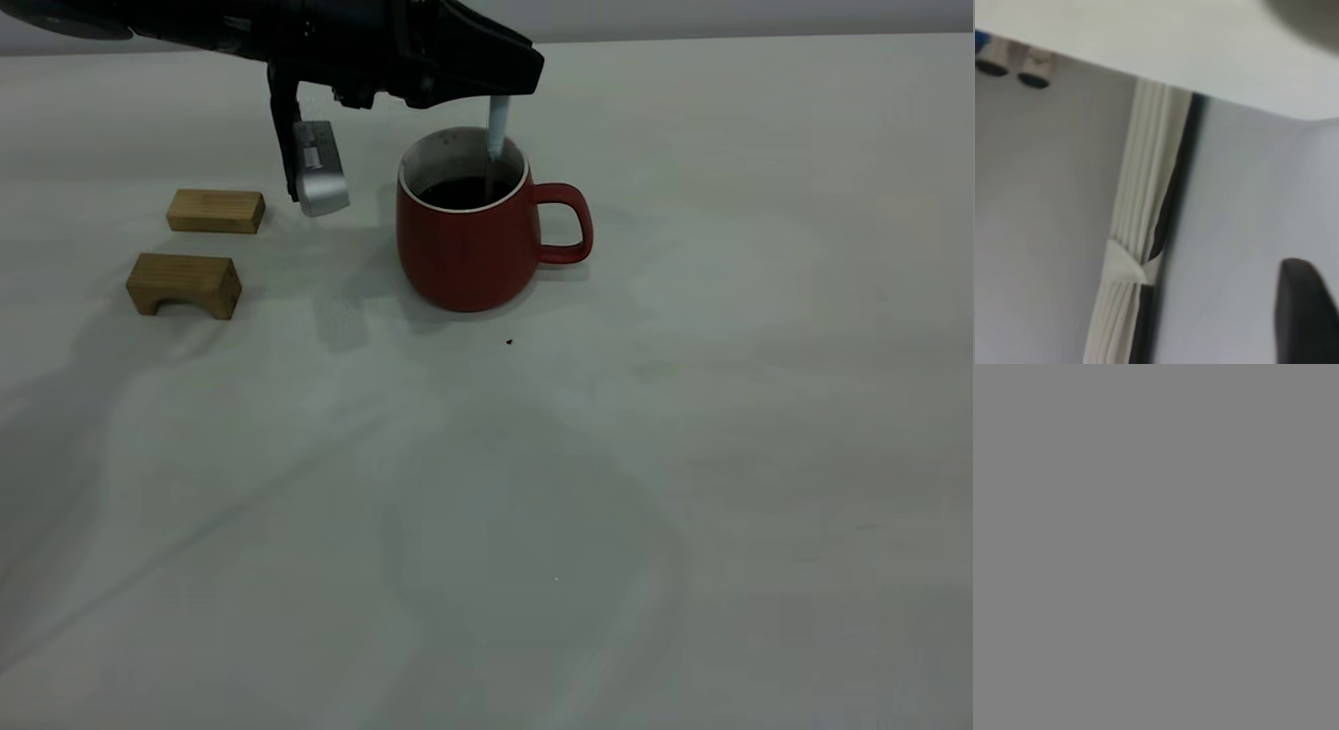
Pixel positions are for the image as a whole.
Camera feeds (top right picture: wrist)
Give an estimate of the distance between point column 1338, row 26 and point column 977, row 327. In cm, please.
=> 135.8 cm.
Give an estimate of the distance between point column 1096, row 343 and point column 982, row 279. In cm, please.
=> 41.2 cm.
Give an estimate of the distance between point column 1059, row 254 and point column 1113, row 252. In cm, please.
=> 28.1 cm.
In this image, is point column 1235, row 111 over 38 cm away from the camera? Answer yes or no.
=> Yes.
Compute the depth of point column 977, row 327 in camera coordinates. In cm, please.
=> 139.4 cm.
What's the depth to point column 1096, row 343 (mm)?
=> 1234 mm.
